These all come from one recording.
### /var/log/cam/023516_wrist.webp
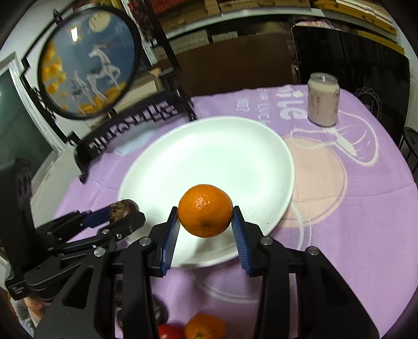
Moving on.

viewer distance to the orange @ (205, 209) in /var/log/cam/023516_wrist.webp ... 10.8 centimeters
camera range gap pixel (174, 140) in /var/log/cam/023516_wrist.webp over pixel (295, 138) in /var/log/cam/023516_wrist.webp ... 6.2 centimeters
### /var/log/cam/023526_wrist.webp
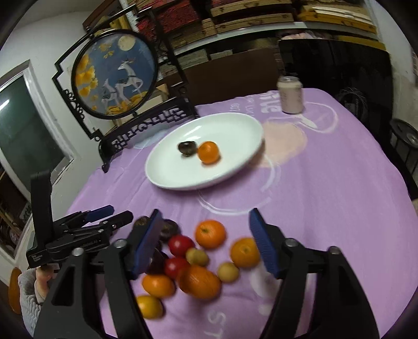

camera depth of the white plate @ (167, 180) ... 31.1 centimeters
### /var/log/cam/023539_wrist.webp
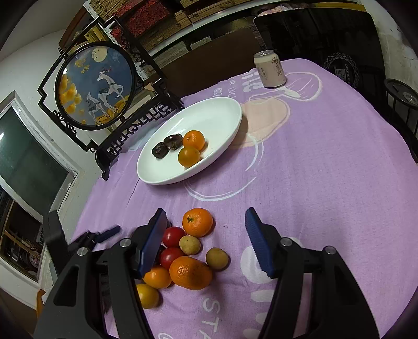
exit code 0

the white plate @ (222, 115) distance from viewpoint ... 34.1 centimeters
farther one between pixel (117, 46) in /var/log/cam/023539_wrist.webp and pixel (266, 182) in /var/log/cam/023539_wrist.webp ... Pixel (117, 46) in /var/log/cam/023539_wrist.webp
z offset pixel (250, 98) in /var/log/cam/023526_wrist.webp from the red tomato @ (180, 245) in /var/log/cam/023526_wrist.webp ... 31.8 centimeters
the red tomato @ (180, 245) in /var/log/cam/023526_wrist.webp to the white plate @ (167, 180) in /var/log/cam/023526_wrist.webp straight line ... 15.6 centimeters
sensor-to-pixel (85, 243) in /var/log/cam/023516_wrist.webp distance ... 8.8 centimeters
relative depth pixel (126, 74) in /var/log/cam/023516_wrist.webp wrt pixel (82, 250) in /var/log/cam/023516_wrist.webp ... 20.5 centimeters
